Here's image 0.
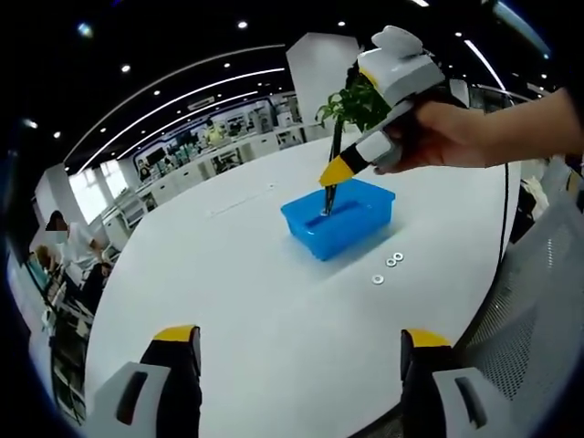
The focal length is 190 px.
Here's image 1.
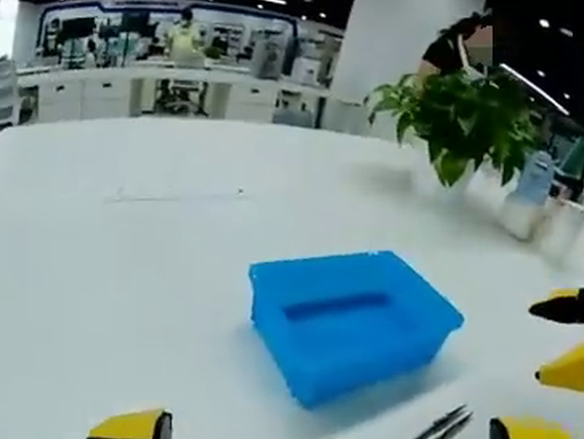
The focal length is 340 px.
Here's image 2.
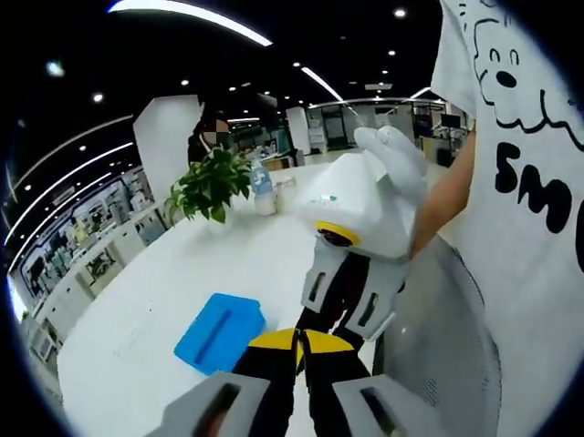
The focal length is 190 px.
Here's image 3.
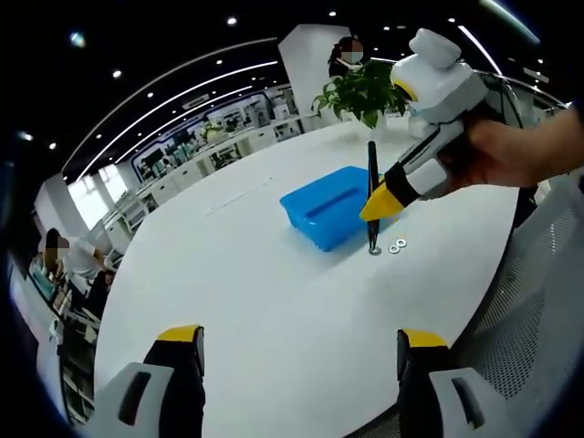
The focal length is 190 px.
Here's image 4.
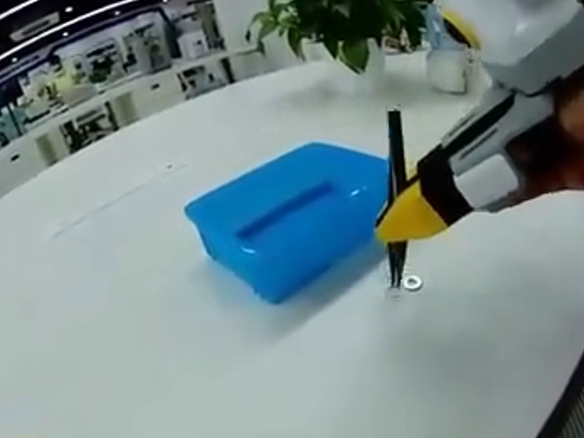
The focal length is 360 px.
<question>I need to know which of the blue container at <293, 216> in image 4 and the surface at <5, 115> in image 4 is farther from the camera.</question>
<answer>The surface at <5, 115> in image 4 is the farther one.</answer>
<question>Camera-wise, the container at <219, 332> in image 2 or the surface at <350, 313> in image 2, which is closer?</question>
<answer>Pretty sure it's the surface at <350, 313> in image 2.</answer>
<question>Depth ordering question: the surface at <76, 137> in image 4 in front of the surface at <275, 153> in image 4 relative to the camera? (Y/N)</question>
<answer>N.</answer>
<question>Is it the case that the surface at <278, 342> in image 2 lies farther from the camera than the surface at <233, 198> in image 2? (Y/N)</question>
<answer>N.</answer>
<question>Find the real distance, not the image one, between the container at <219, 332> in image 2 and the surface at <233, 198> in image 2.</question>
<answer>Approximately 97.4 cm.</answer>
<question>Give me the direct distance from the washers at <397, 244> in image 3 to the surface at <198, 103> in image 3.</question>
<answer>543.3 cm or so.</answer>
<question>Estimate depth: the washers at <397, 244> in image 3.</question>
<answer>It's about 25.1 cm away.</answer>
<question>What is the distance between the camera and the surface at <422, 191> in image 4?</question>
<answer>18.6 cm.</answer>
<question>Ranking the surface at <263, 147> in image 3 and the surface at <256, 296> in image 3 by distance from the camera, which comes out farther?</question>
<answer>That's the surface at <263, 147> in image 3.</answer>
